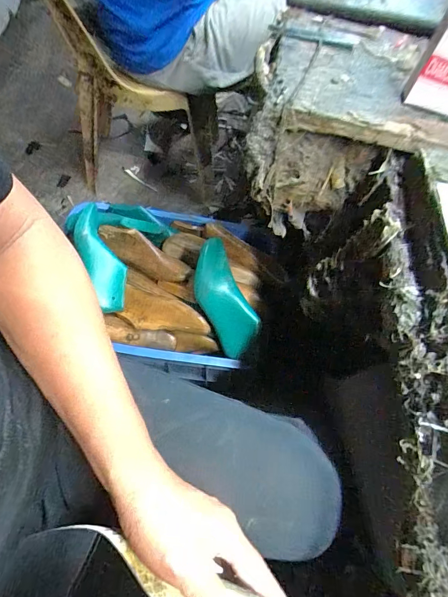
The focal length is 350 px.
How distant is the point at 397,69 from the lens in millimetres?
446

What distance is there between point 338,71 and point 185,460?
18.52 inches

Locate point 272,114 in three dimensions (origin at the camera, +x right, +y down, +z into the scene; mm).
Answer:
(53, -200, 384)

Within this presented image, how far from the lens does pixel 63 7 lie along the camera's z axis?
2.383ft

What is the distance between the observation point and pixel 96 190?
1258 mm

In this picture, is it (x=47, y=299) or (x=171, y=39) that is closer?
(x=47, y=299)

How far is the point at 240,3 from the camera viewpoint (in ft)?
2.59

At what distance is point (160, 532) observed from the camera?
25.4 centimetres

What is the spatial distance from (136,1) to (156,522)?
0.87 metres

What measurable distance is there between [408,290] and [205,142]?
0.98 metres

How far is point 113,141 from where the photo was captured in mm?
1312

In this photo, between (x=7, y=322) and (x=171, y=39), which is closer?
(x=7, y=322)

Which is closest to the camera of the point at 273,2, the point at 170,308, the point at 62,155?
the point at 170,308

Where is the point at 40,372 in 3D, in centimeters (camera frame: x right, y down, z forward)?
(-15.2, 6.1, 29.3)

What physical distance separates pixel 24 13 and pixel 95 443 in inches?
83.01

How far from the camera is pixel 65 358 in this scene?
28.1 centimetres

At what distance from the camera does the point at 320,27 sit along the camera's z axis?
473 millimetres

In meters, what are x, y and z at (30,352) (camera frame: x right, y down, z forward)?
(-0.161, 0.045, 0.293)

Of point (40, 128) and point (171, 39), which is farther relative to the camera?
point (40, 128)

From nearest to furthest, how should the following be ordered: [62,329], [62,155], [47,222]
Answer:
[62,329] < [47,222] < [62,155]

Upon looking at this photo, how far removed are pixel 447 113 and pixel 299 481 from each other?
0.42m

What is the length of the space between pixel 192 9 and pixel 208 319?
2.041 feet

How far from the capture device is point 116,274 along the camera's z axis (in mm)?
719
